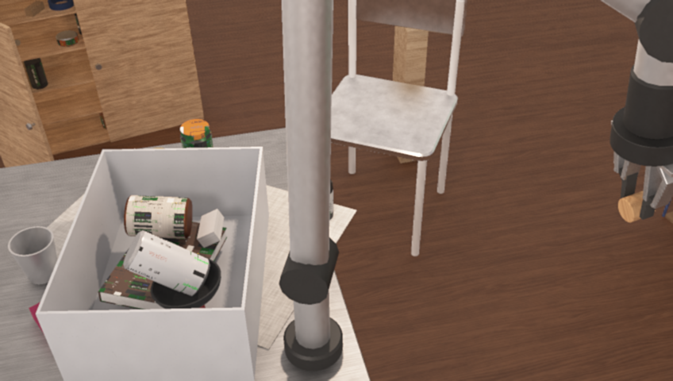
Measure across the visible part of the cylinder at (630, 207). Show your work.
True size ≈ 3.2 cm
Opposite edges: (630, 195), (630, 221)
Size in pixels = 221 - 195 = 26 px
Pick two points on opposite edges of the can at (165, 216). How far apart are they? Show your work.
True size ≈ 11.7 cm
Opposite edges: (124, 215), (191, 218)
Size in pixels = sqrt((191 - 124)^2 + (218 - 215)^2) = 67 px
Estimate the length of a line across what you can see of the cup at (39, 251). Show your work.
True size ≈ 7.0 cm
Opposite edges: (20, 265), (54, 242)
Size in pixels = sqrt((54 - 20)^2 + (265 - 242)^2) = 41 px
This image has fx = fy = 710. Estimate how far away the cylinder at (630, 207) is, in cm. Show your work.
Distance from the camera = focal length * true size / size in pixels = 710 * 3.2 / 26 = 87.4 cm
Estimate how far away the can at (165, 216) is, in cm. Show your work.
Distance from the camera = focal length * true size / size in pixels = 710 * 11.7 / 67 = 124.0 cm
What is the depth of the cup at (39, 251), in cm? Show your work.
Distance from the camera = focal length * true size / size in pixels = 710 * 7.0 / 41 = 121.2 cm
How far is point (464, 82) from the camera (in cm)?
351.7
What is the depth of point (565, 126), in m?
3.21
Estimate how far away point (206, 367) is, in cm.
110.4
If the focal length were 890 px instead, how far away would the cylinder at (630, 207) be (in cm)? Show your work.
Distance from the camera = focal length * true size / size in pixels = 890 * 3.2 / 26 = 109.5 cm
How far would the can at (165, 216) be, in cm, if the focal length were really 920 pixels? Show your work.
Distance from the camera = focal length * true size / size in pixels = 920 * 11.7 / 67 = 160.7 cm
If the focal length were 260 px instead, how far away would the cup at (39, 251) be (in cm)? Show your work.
Distance from the camera = focal length * true size / size in pixels = 260 * 7.0 / 41 = 44.4 cm
